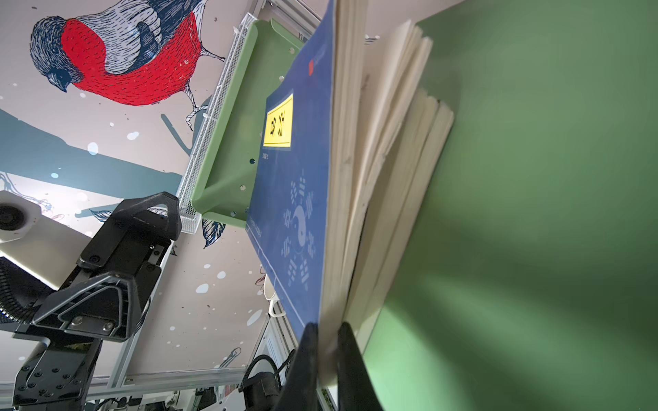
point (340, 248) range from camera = 79mm
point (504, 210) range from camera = 85mm
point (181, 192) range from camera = 552mm
